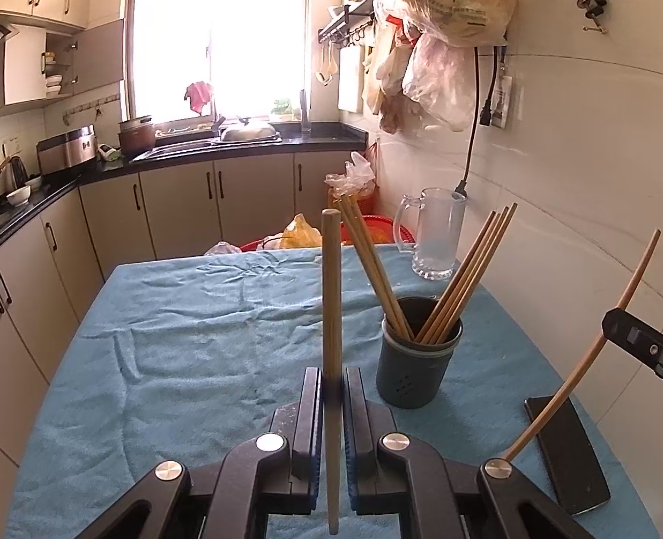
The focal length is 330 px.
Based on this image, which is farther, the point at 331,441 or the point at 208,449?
the point at 208,449

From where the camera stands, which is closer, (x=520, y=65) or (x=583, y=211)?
(x=583, y=211)

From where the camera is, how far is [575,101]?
38.8 cm

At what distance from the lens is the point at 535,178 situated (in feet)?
1.730

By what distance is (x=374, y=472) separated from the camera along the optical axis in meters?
0.067

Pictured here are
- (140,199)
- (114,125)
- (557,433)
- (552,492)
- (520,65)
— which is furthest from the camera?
(114,125)

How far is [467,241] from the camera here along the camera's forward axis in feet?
2.589

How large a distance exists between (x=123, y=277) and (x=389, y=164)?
3.387 feet

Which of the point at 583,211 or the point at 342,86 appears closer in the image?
the point at 583,211

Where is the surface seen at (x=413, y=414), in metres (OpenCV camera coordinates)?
(0.091, 0.159, 0.331)

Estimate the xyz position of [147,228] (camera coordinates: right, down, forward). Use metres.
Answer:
(-0.909, -0.217, 1.442)

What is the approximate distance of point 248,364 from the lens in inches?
15.25

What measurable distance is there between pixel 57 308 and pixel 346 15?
173.8 cm

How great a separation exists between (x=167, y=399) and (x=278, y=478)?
33.3 centimetres

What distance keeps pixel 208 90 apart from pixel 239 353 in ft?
5.464

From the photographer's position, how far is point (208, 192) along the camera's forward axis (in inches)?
56.66

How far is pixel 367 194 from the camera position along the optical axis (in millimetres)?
1360

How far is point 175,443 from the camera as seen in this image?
279 mm

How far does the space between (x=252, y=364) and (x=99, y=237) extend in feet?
4.974

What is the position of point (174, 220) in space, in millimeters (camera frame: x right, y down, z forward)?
(-757, -246, 1463)

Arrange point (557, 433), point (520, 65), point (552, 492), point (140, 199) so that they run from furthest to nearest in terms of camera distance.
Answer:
1. point (140, 199)
2. point (520, 65)
3. point (557, 433)
4. point (552, 492)

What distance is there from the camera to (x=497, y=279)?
679 mm

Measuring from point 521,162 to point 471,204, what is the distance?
0.203m
